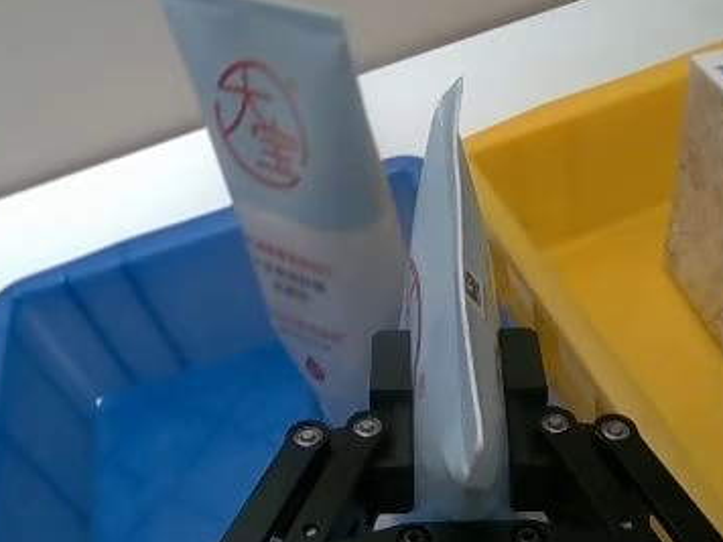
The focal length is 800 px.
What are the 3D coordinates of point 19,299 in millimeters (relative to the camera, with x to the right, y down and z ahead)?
(-127, 10, 308)

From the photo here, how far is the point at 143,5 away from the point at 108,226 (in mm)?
125

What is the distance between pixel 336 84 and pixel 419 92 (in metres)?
0.30

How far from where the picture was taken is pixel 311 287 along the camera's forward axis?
9.57 inches

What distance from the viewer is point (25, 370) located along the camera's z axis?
29.9cm

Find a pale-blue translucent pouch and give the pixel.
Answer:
(447, 301)

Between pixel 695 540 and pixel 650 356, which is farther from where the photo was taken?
pixel 650 356

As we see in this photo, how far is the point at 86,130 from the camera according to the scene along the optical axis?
19.51 inches

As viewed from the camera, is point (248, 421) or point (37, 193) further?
point (37, 193)

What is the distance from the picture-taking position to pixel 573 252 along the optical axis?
1.151 feet

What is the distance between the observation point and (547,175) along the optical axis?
329 mm

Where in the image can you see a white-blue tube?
(279, 206)

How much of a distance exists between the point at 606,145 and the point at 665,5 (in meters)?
0.24

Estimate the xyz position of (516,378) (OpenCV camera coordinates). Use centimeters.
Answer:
(3.1, 2.1, 15.8)

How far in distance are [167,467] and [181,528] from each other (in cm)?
2.9

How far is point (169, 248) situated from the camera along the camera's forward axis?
0.31 m

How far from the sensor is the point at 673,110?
331 millimetres

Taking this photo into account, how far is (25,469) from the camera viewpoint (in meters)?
0.27

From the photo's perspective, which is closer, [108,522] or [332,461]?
[332,461]
